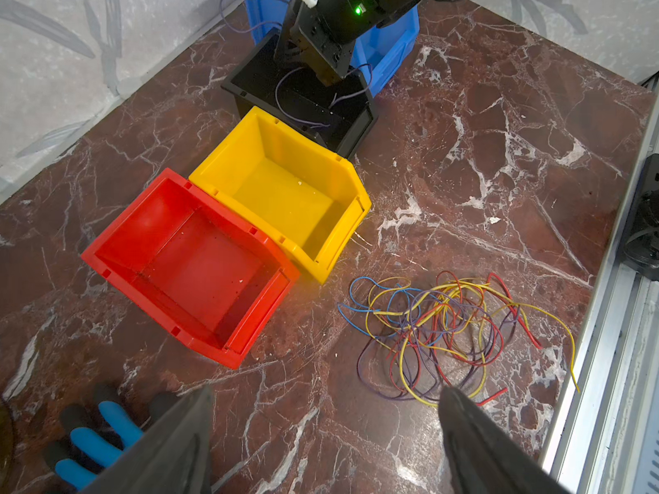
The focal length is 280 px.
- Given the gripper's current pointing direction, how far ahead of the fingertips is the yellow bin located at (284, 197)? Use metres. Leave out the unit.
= 0.312
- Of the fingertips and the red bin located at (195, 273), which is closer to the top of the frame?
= the red bin located at (195, 273)
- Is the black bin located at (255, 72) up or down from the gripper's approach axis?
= up
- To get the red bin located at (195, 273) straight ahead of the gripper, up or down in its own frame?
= down
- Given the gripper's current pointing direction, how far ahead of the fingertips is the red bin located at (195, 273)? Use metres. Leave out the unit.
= 0.233
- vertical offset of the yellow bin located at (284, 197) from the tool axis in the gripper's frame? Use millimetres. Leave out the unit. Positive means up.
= -31
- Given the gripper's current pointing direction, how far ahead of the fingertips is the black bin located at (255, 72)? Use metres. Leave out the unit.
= 0.382
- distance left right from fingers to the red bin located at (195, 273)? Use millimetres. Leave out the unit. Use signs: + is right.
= -161
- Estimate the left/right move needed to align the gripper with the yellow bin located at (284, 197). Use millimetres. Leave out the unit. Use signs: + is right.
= -54
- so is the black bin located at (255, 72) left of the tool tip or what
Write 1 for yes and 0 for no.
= 1
